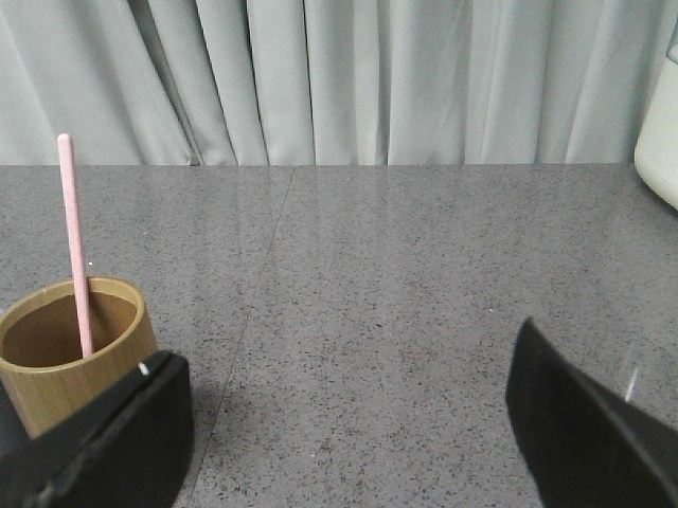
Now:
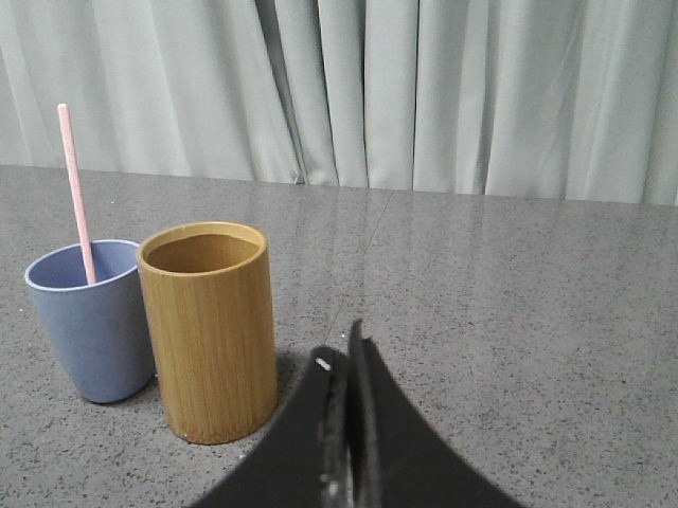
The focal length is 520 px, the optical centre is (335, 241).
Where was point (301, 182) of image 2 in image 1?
[195, 163]
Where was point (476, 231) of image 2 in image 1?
[380, 211]
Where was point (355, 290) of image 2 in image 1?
[261, 299]
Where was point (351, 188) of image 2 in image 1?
[250, 168]
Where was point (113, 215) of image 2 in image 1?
out of view
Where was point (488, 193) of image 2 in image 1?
[391, 162]
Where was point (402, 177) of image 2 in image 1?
[303, 151]
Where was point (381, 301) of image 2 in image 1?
[289, 309]
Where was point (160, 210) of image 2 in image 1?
[35, 214]
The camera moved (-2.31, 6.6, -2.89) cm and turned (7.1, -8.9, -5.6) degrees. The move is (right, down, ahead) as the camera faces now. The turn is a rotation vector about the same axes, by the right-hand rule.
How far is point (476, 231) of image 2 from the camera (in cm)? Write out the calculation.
Same point in image 1: (380, 211)
Lens distortion: small
Without the rotation = (380, 211) rotated by (-7.1, 8.9, 5.6) degrees = (463, 284)
Disparity in y = 284 − 231 = 53 px
Pixels from centre = 284 − 241 = 43 px
Depth = (focal length × move down − pixels from centre × move ahead) / disparity = (520 × 6.6 − 43 × (-2.89)) / 53 = (3432 − (-124.27)) / 53 = 3556.27 / 53 = 67.1 cm
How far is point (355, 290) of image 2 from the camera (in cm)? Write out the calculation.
Same point in image 1: (261, 299)
Lens distortion: small
Without the rotation = (261, 299) rotated by (-7.1, 8.9, 5.6) degrees = (333, 361)
Disparity in y = 361 − 290 = 71 px
Pixels from centre = 361 − 241 = 120 px
Depth = (focal length × move down − pixels from centre × move ahead) / disparity = (520 × 6.6 − 120 × (-2.89)) / 71 = (3432 − (-346.8)) / 71 = 3778.8 / 71 = 53.2 cm
